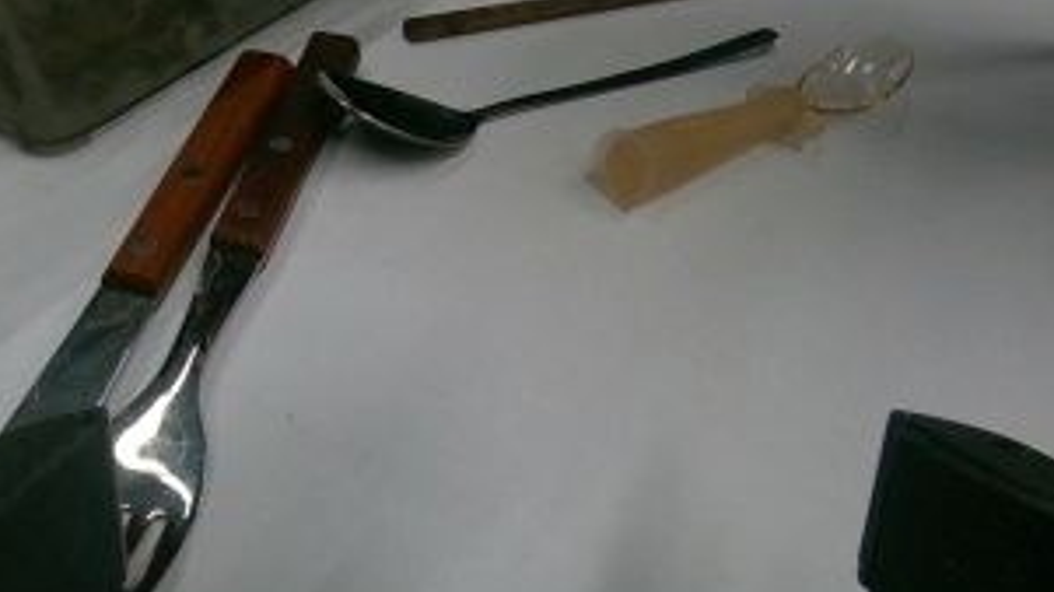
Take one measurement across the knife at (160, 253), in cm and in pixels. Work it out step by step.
Physical size ≈ 1.5 cm
Opposite edges: (127, 232), (181, 266)
Apparent size = √((181 − 127)² + (266 − 232)²) = 64 px
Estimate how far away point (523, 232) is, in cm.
19.8
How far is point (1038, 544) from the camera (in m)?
0.06
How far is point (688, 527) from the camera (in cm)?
15.0
